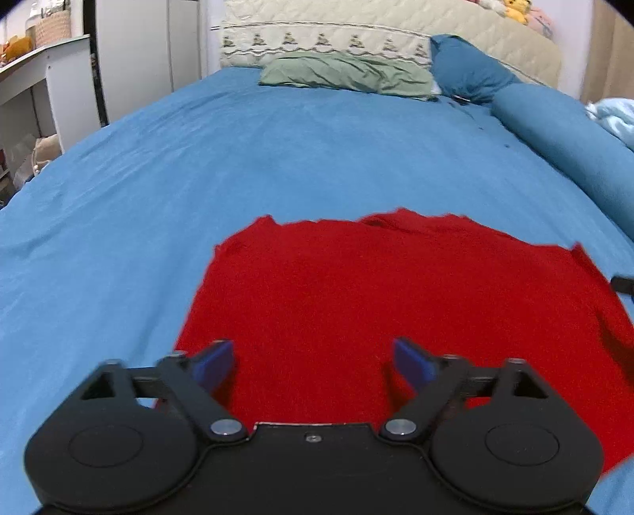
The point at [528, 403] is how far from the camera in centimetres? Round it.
About 6 centimetres.
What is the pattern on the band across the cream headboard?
A row of small dark sailboat-like shapes
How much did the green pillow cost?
I can't tell its price from the photo.
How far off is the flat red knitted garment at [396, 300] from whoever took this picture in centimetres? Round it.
About 20 centimetres.
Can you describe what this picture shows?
A black two-fingered gripper is held over a red piece of fabric lying on a bed with a blue sheet, with pillows and a cream quilted headboard at the far end.
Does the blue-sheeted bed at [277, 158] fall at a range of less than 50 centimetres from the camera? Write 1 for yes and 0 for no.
1
